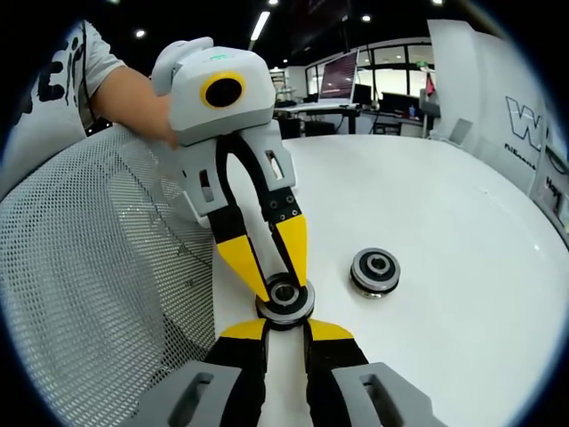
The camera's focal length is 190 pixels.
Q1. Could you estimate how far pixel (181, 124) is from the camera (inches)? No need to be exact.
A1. 3 in.

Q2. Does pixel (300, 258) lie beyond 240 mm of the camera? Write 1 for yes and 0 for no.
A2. 0

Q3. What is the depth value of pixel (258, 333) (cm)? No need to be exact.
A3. 9 cm.

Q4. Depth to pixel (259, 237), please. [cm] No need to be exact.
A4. 20 cm.

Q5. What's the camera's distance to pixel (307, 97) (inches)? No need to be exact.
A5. 166 in.

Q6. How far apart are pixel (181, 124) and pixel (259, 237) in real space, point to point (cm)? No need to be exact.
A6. 14 cm.

